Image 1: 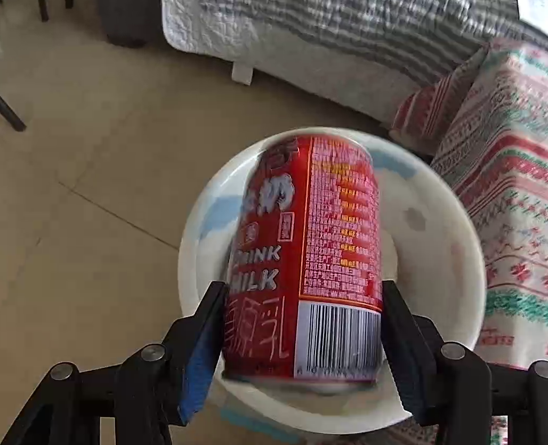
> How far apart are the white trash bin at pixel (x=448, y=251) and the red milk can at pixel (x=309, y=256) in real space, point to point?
About 16.5 cm
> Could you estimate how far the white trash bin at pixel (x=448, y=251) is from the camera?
About 20.5 cm
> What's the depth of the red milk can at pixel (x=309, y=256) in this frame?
About 8.4 cm
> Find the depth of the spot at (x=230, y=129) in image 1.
About 60.7 cm
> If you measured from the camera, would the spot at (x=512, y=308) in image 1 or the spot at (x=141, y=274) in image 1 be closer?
The spot at (x=512, y=308) in image 1
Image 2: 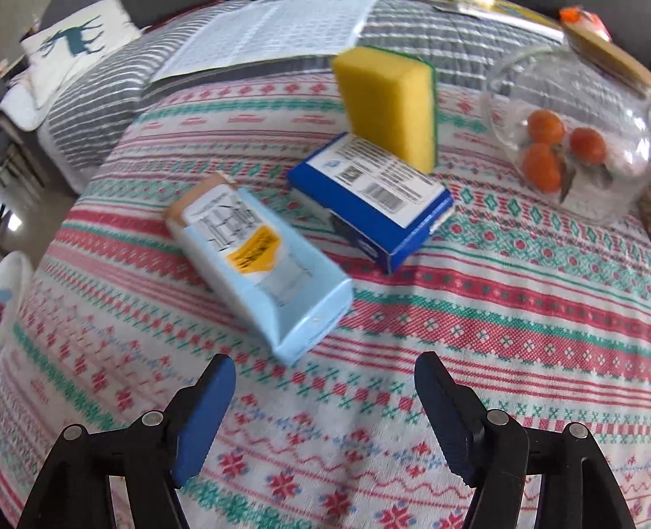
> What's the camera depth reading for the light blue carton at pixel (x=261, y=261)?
About 13.7 cm
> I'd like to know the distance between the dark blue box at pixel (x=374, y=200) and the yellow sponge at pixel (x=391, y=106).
About 5.4 cm
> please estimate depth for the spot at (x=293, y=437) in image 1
About 28.7 cm
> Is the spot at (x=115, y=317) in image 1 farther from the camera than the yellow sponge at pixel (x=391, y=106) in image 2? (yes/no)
Yes
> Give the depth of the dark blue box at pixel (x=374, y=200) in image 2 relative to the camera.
About 16.4 cm
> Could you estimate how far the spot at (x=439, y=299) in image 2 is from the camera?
About 15.3 cm
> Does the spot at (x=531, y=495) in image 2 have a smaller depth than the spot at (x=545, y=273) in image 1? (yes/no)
Yes
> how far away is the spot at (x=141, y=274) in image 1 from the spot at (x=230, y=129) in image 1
About 30.9 cm
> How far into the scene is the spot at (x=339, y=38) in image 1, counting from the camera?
About 44.6 cm
